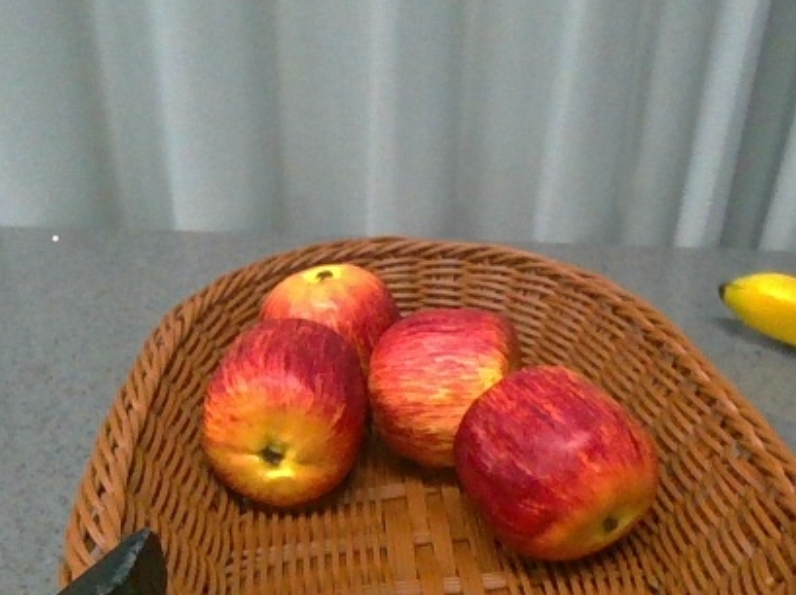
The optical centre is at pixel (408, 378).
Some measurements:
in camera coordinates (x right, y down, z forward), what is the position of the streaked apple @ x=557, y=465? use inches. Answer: (2.0, 1.2, 10.4)
